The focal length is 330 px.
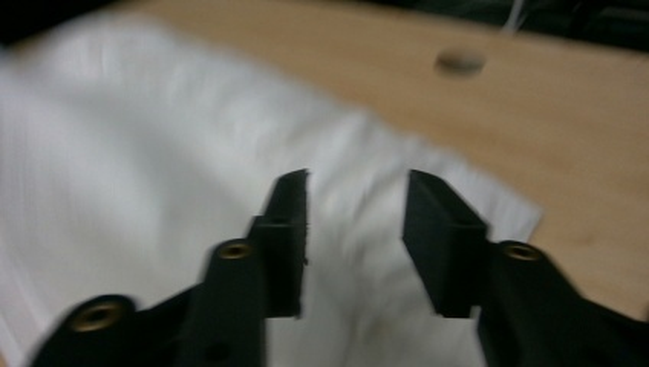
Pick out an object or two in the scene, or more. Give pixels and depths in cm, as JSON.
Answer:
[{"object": "cloth", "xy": [115, 153], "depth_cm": 30.3}]

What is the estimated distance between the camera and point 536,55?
1.162 ft

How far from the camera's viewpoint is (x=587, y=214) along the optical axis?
8.43 inches

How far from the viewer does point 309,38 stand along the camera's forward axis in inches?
16.86

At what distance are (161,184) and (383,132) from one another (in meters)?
0.190

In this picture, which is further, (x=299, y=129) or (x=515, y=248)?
(x=299, y=129)

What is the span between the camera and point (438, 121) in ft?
0.959

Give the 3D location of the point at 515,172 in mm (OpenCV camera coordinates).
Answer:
(141, -8, 244)

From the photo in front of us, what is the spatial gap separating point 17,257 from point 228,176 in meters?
0.155

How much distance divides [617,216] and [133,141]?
38.6cm

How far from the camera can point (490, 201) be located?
0.228 metres

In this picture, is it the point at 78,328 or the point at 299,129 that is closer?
the point at 78,328

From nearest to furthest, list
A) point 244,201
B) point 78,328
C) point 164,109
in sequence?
point 78,328, point 244,201, point 164,109

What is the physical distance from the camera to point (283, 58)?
39.6 cm

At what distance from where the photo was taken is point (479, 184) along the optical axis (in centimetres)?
23.9

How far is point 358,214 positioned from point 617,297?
0.149 m

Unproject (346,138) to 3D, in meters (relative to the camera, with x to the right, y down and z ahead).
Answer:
(0.020, -0.039, 0.288)

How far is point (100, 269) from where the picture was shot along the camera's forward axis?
0.725 ft
